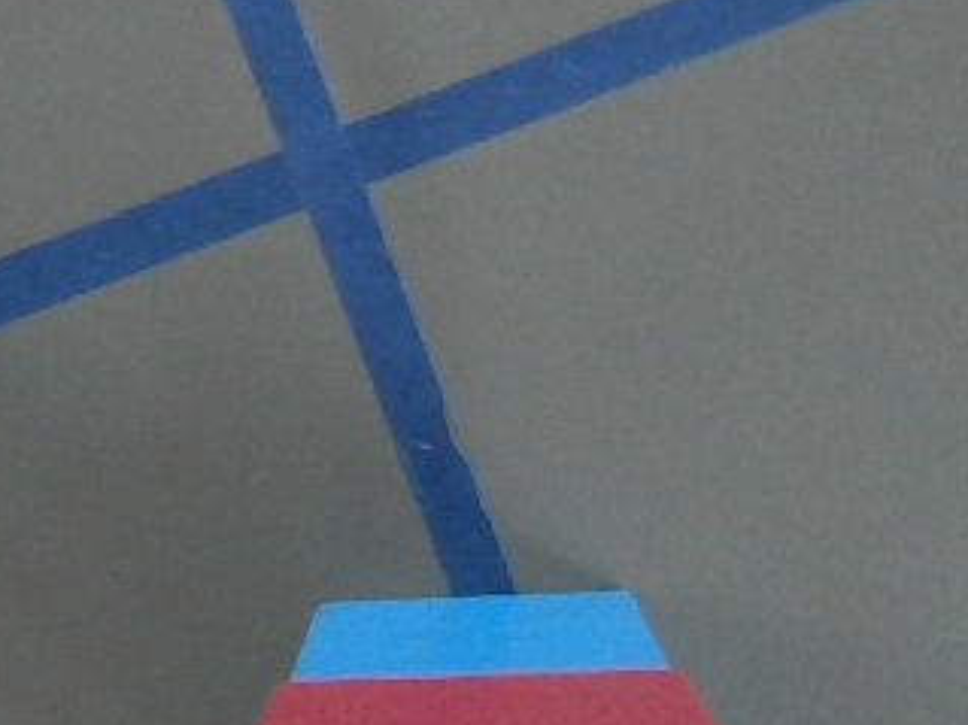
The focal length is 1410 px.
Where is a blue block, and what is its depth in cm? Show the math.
Location: (474, 632)
Opposite edges: (306, 642), (649, 629)
Apparent size = √((649 - 306)² + (642 - 629)²) = 343 px
Physical size ≈ 4.8 cm
Depth = focal length × physical size / apparent size = 1410 × 4.8 / 343 = 19.7 cm
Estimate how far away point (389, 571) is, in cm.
22.4
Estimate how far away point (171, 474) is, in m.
0.22
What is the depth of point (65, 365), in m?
0.22
